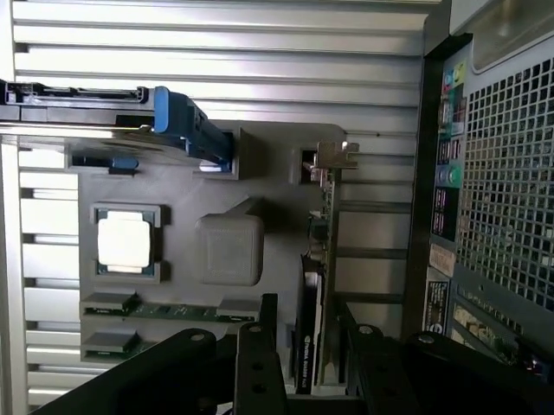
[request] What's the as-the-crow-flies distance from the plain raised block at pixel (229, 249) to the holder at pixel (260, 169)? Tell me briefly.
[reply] approx 14.6 centimetres
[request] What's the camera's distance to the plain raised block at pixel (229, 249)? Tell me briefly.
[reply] The depth is 14.2 centimetres.
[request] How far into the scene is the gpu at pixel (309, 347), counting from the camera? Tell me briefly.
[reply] It's about 21.4 centimetres away.
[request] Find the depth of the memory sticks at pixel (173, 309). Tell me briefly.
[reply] Maybe 28.2 centimetres.
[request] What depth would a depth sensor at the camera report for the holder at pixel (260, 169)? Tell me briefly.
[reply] Around 27.9 centimetres.
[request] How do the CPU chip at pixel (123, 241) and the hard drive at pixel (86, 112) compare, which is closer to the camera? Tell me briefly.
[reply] The hard drive is nearer.
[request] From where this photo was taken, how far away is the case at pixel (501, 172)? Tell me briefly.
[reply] That's 18.4 centimetres.
